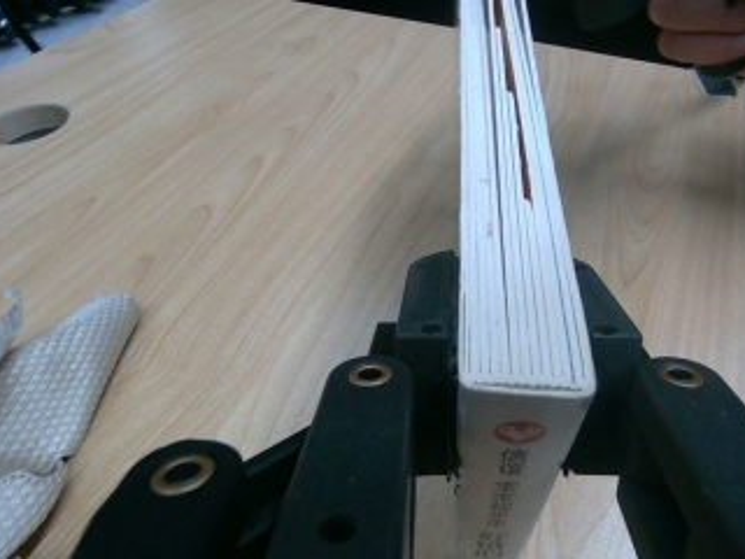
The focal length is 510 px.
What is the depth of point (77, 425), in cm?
18.3
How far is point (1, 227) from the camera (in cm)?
26.3
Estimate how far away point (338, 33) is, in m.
0.421
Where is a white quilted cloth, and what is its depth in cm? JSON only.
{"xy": [29, 390], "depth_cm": 17.4}
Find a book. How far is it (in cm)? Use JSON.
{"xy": [522, 355], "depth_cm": 7.1}
